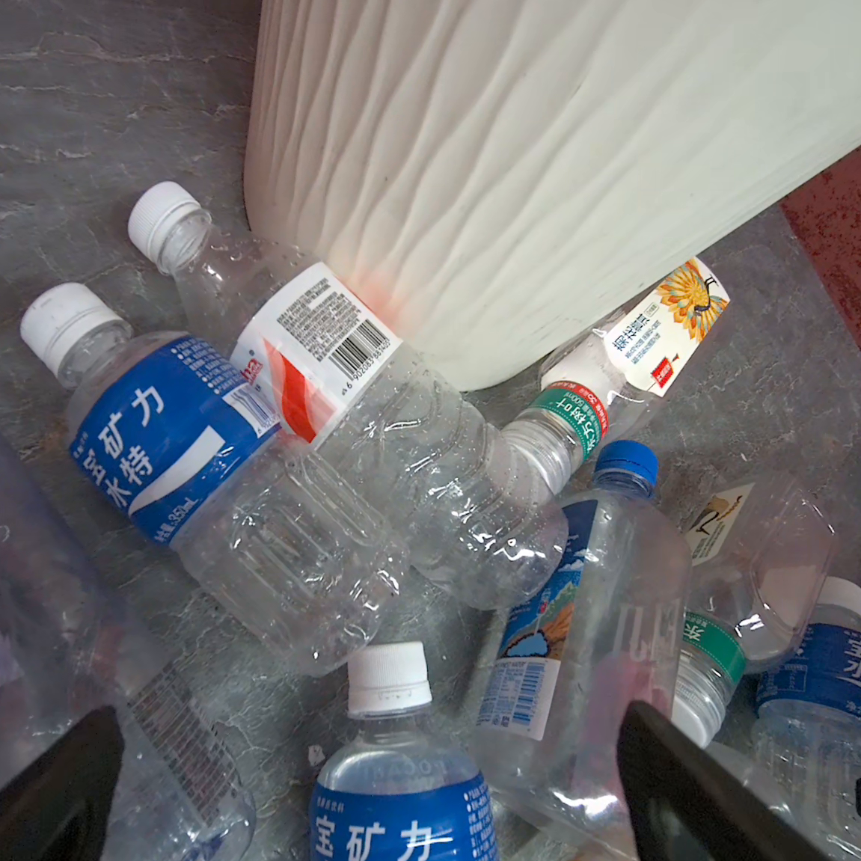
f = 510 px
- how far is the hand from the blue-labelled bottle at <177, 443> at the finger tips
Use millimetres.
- 107 millimetres
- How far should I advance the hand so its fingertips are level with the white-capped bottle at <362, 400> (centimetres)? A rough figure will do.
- 12 centimetres
